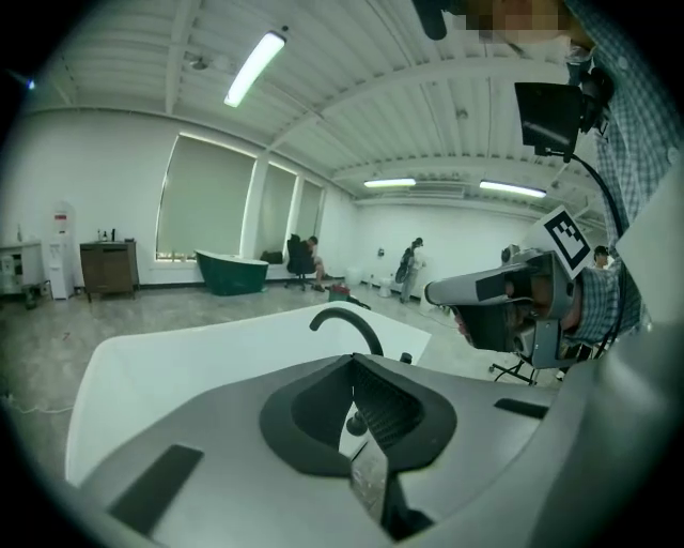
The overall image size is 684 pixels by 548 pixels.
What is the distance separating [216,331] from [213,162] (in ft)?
10.709

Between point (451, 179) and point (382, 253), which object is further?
point (382, 253)

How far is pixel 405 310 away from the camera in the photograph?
313.5 centimetres

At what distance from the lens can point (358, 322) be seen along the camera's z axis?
30.4 cm

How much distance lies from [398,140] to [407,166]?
543 mm

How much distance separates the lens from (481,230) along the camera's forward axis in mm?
3022

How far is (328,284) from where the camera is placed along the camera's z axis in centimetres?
406.9

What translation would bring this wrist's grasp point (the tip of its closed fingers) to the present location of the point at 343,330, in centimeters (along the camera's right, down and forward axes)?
(-2.4, 41.0, 117.8)

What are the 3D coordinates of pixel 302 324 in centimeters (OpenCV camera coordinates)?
(-27.2, 32.7, 99.2)

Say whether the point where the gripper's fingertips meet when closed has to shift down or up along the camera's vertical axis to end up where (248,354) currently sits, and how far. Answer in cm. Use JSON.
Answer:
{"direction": "down", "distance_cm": 36.4}

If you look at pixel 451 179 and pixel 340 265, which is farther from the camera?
pixel 340 265

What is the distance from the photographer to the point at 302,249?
3.424 m

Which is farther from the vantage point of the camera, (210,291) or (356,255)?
(356,255)

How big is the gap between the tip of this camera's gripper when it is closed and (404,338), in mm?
1021

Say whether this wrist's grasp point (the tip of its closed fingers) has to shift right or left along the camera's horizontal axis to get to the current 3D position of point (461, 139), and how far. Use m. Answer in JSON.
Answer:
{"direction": "right", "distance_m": 1.701}

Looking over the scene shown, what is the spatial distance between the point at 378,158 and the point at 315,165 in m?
1.490

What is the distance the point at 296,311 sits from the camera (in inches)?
38.04

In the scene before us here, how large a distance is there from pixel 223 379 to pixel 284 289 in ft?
8.947

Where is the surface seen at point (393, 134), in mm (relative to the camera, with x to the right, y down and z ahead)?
(788, -2283, 2106)

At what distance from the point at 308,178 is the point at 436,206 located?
3.302 m

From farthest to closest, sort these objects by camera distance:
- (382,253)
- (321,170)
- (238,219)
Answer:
(382,253) > (321,170) > (238,219)

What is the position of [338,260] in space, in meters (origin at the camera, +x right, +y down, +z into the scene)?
(-0.221, -0.400, 4.866)

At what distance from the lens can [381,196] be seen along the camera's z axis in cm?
434.8

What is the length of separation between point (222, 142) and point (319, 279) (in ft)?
10.995

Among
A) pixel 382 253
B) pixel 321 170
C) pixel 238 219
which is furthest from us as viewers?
pixel 382 253

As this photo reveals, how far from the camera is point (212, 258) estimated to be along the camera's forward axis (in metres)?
2.005

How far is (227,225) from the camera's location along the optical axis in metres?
2.664
